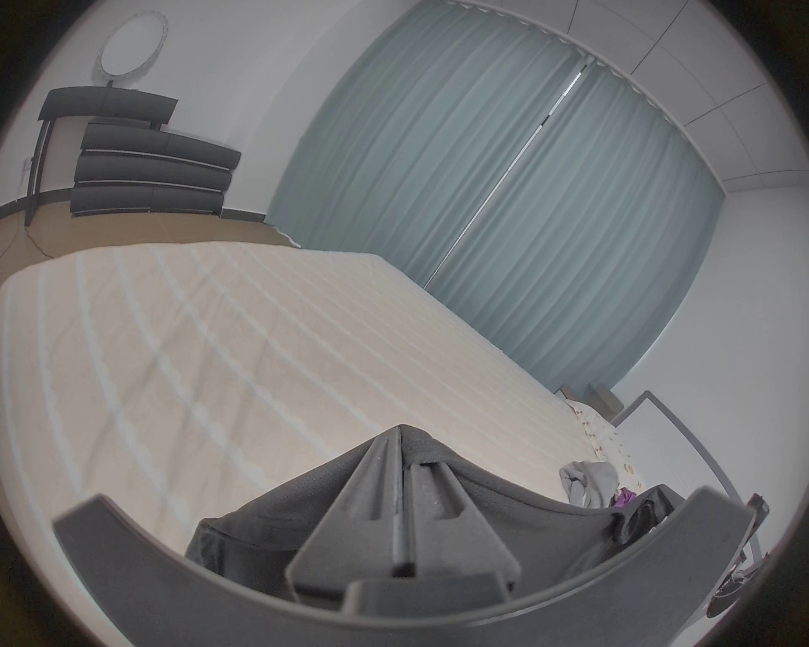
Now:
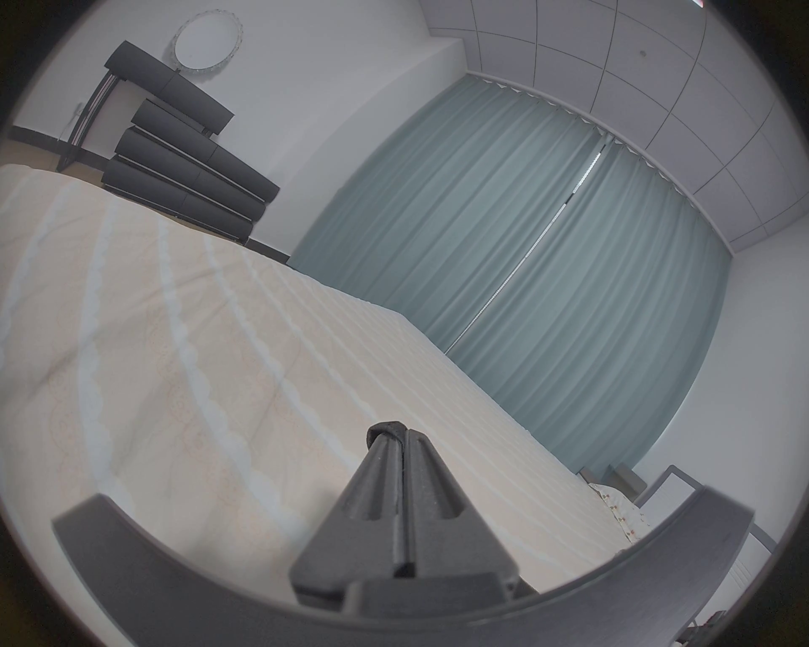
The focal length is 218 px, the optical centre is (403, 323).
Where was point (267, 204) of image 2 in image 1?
[232, 172]
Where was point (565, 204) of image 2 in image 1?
[541, 125]
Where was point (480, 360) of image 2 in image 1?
[460, 288]
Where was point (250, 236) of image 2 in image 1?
[224, 206]
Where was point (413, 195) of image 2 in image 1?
[378, 130]
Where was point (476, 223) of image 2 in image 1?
[445, 153]
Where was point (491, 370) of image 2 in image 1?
[470, 295]
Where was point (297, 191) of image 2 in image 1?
[259, 150]
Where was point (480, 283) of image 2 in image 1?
[453, 214]
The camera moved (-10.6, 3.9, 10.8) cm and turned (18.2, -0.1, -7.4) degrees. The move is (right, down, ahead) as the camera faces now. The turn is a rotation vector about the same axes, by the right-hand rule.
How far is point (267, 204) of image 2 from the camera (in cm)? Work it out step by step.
In image 1: (232, 172)
Lens distortion: too large to triangulate
Depth by eye ≈ 144.4 cm
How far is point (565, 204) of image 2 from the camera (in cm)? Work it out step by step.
In image 1: (541, 125)
Lens distortion: too large to triangulate
Depth by eye ≈ 119.8 cm
